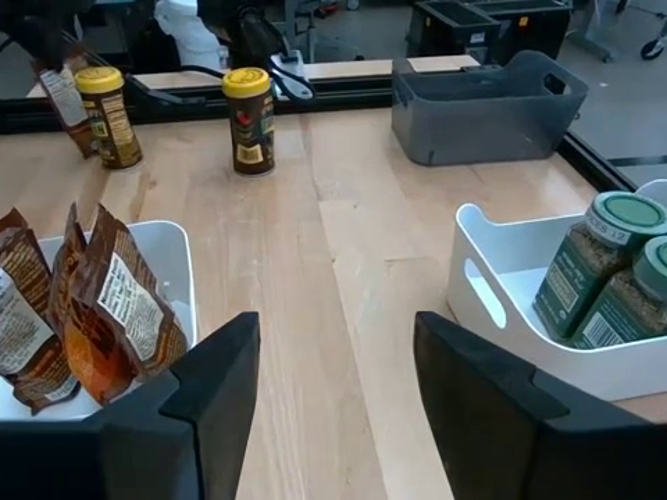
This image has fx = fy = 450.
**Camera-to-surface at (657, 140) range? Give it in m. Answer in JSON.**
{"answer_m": 2.400}

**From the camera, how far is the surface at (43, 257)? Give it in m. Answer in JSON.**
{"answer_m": 0.267}

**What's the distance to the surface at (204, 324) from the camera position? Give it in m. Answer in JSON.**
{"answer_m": 0.352}

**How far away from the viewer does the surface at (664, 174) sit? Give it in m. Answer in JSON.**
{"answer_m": 2.169}

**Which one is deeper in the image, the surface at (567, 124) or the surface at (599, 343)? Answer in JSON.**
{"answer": "surface at (567, 124)"}

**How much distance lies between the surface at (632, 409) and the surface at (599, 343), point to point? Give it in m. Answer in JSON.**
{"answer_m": 0.055}

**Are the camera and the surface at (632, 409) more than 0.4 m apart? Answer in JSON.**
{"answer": false}

